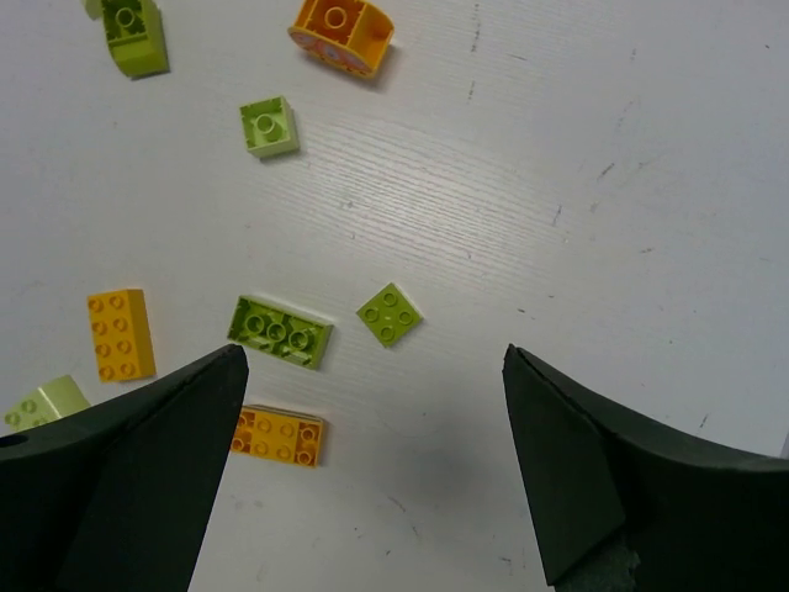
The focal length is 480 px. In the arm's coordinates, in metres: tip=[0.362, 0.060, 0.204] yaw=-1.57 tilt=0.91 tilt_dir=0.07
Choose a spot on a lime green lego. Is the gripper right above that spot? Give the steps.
Lime green lego: at (266, 120)
Spot straight below the gripper: (411, 333)
Error right in the image ≈ -0.098 m
Error up in the image ≈ 0.145 m
Image right, in the arm's axes = (cos(yaw), sin(yaw)) = (cos(-1.57), sin(-1.57)) = (0.001, -1.000)
Image up, in the arm's axes = (-sin(yaw), cos(yaw)) = (1.000, 0.001)
Move = error right · image right + error up · image up = -0.098 · (0.001, -1.000) + 0.145 · (1.000, 0.001) = (0.145, 0.098) m
Goal = tip + move = (0.362, 0.060) + (0.145, 0.098) = (0.507, 0.158) m
Distance to move = √(0.145² + 0.098²) = 0.175 m
Lined up (within 0.02 m)? 0.175 ≥ 0.02, so no
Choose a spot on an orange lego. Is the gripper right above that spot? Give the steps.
Orange lego: at (118, 320)
Spot straight below the gripper: (411, 333)
Error right in the image ≈ -0.205 m
Error up in the image ≈ 0.008 m
Image right, in the arm's axes = (cos(yaw), sin(yaw)) = (cos(-1.57), sin(-1.57)) = (0.001, -1.000)
Image up, in the arm's axes = (-sin(yaw), cos(yaw)) = (1.000, 0.001)
Move = error right · image right + error up · image up = -0.205 · (0.001, -1.000) + 0.008 · (1.000, 0.001) = (0.008, 0.205) m
Goal = tip + move = (0.362, 0.060) + (0.008, 0.205) = (0.370, 0.265) m
Distance to move = √(0.008² + 0.205²) = 0.205 m
Lined up (within 0.02 m)? 0.205 ≥ 0.02, so no
